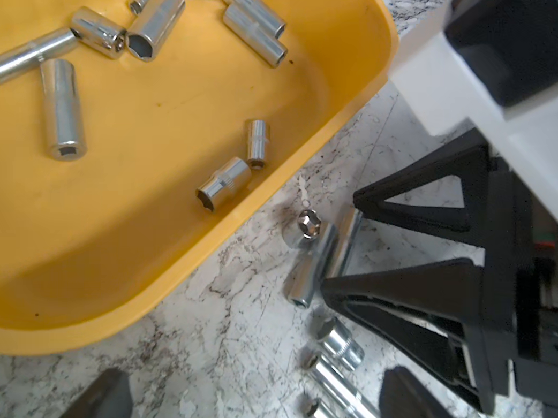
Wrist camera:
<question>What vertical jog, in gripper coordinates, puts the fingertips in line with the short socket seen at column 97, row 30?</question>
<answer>Up: 6.8cm.</answer>
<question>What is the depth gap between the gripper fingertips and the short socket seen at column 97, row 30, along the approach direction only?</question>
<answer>Approximately 14.3cm.</answer>
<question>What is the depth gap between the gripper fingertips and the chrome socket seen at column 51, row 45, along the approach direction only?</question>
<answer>Approximately 13.2cm.</answer>
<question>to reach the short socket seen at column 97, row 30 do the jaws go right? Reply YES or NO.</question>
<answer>NO.</answer>
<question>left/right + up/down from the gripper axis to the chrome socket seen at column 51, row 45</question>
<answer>Left: 10.2cm; up: 6.2cm.</answer>
